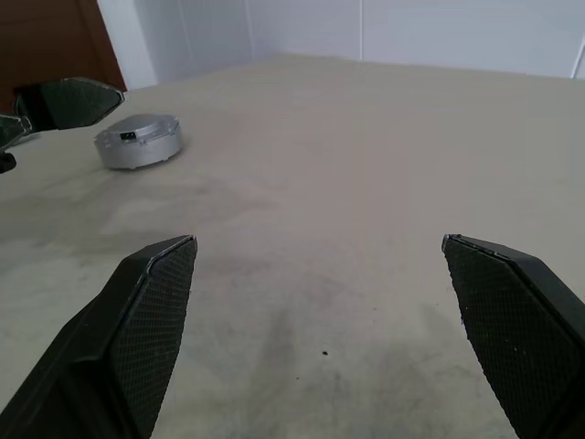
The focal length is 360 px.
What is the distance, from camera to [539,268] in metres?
0.07

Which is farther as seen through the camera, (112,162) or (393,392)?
(112,162)

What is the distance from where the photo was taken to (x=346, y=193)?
0.30 metres

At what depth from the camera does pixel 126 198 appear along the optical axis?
33.7 centimetres

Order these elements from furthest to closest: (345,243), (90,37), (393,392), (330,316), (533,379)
1. (90,37)
2. (345,243)
3. (330,316)
4. (393,392)
5. (533,379)

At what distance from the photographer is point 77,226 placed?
0.30 m

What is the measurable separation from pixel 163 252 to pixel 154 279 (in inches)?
0.41

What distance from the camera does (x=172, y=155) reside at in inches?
16.46

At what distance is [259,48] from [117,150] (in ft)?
2.37

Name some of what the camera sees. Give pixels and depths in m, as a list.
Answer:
- silver round casing (139, 141): 0.379 m

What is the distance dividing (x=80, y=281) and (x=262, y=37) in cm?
89.0

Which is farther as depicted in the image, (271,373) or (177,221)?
(177,221)

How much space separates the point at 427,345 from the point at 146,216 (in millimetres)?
237

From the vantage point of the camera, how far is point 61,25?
0.93m

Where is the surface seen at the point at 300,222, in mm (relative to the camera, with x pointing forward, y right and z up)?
(271, 9, -3)

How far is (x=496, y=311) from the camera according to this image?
0.08m

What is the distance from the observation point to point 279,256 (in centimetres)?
24.2

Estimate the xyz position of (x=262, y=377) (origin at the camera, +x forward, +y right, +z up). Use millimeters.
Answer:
(169, -12, -74)
